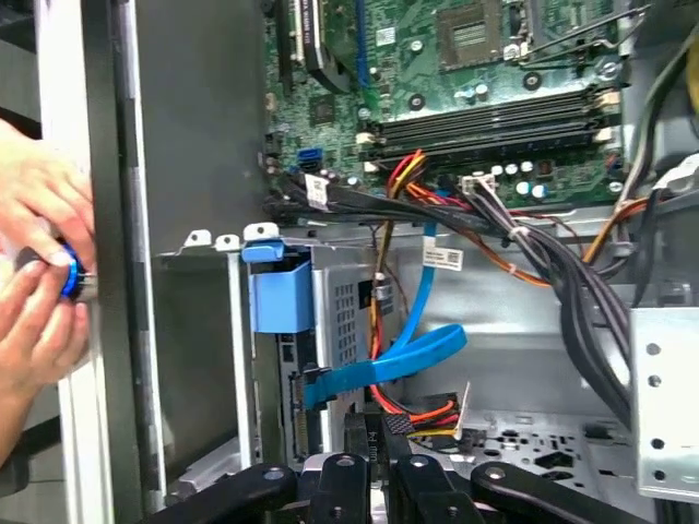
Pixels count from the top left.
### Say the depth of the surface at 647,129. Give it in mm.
251 mm

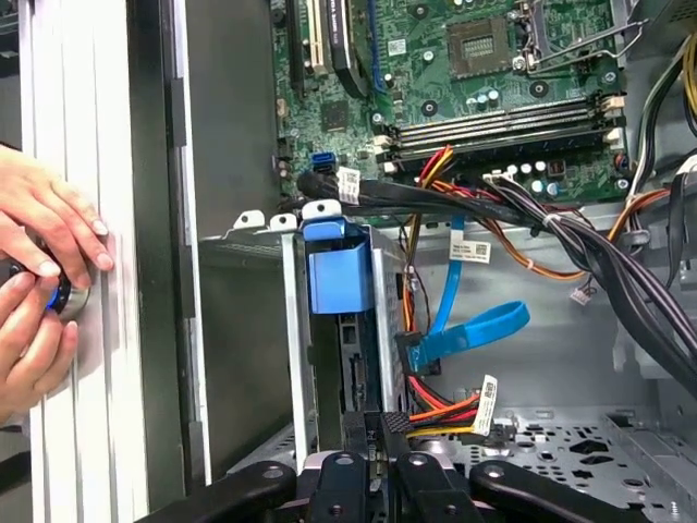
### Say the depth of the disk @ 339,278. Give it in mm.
182 mm

